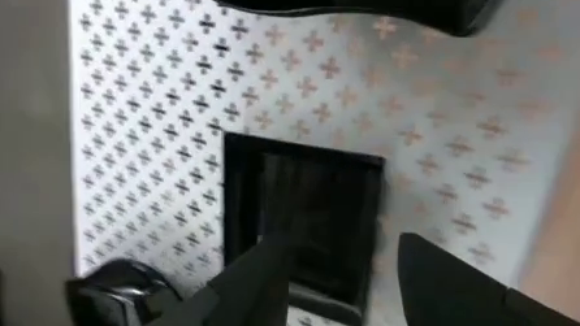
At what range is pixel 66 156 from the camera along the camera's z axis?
6.251 feet

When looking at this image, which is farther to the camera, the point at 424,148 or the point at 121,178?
the point at 121,178

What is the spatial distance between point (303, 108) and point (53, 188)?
2159 millimetres

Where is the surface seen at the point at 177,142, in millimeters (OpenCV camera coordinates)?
(-50, -9, 191)

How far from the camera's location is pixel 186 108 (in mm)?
185

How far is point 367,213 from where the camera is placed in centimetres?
14.7

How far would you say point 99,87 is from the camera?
20.7 centimetres

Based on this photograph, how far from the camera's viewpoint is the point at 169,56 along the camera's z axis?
0.183 m

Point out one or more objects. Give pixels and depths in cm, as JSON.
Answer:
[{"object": "square black plate", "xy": [303, 225], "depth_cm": 16.0}]

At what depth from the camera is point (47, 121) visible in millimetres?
1919

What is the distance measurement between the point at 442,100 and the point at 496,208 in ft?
0.122

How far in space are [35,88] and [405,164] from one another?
2.142m

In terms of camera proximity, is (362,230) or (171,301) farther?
(171,301)

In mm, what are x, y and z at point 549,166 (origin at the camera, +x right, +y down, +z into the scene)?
(75, 1, 117)

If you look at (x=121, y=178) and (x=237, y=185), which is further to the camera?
(x=121, y=178)

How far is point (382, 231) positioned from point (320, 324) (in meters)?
0.054

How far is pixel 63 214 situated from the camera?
2.010 m

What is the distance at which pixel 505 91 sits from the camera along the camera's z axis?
0.392 feet
